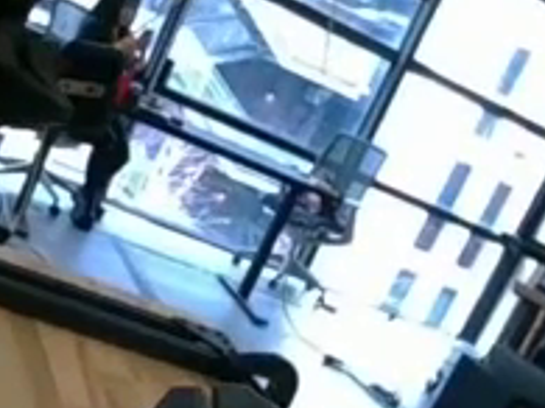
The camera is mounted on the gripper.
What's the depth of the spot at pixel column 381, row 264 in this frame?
Around 17.3 feet

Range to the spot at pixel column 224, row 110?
Around 16.3 feet

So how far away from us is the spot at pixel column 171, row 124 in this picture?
Around 16.0 feet

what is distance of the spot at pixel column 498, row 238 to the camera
Around 17.6 feet

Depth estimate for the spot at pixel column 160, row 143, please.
Around 16.0 feet

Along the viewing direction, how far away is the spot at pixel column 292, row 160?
Around 16.6 feet

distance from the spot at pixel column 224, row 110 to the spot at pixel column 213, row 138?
Around 0.6 feet

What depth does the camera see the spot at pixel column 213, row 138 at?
Around 16.2 feet

